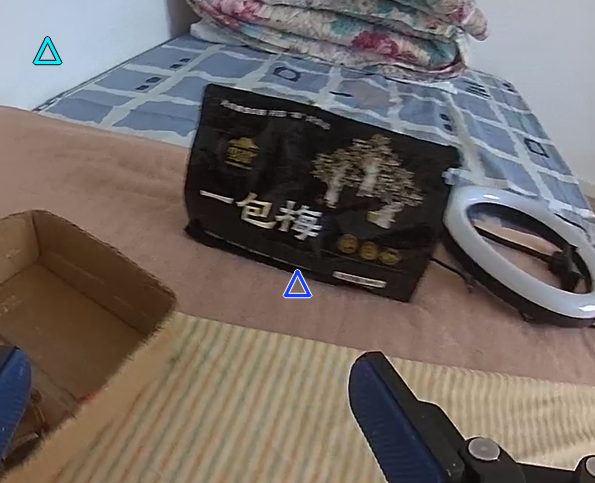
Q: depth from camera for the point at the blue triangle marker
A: Approx. 42.2 cm
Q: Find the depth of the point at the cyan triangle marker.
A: Approx. 65.3 cm
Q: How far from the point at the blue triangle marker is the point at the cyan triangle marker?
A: Approx. 60.6 cm
